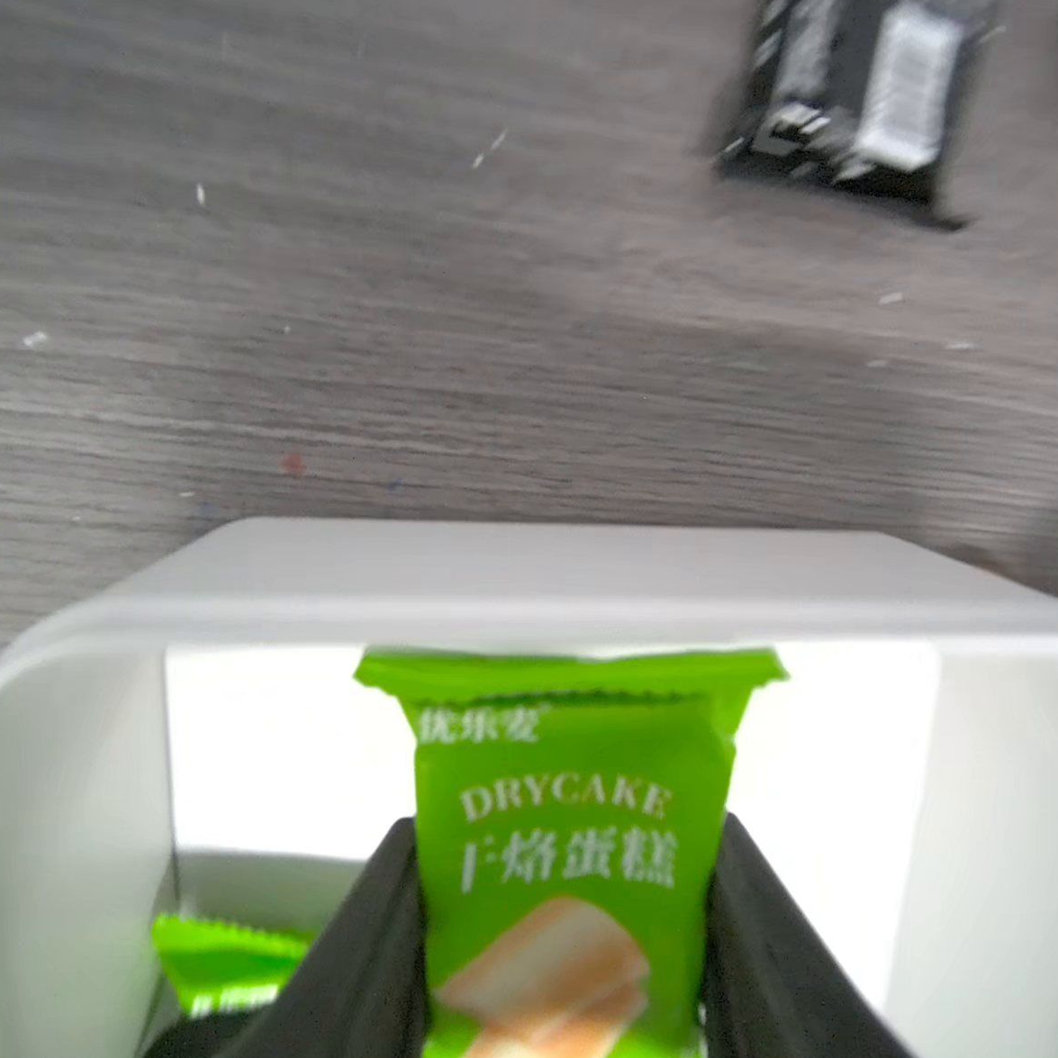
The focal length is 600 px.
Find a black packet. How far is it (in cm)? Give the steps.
Pixel: (863, 58)
Opposite edges: (750, 77), (964, 108)
Span in pixels = sqrt((964 - 750)**2 + (108 - 77)**2) = 216 px
True span ~ 4.4 cm
Depth = focal length * true span / span in pixels = 600 * 4.4 / 216 = 12.2 cm
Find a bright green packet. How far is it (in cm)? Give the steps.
Pixel: (227, 966)
Opposite edges: (223, 1011), (234, 925)
Span in pixels = sqrt((234 - 223)**2 + (1011 - 925)**2) = 87 px
True span ~ 1.7 cm
Depth = focal length * true span / span in pixels = 600 * 1.7 / 87 = 11.7 cm
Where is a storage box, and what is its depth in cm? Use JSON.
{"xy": [173, 760], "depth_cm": 12.7}
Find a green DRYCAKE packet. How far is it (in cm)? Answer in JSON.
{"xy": [575, 760], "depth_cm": 6.9}
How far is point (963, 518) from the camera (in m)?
0.154
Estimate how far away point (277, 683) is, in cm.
12.8
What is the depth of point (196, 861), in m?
0.132
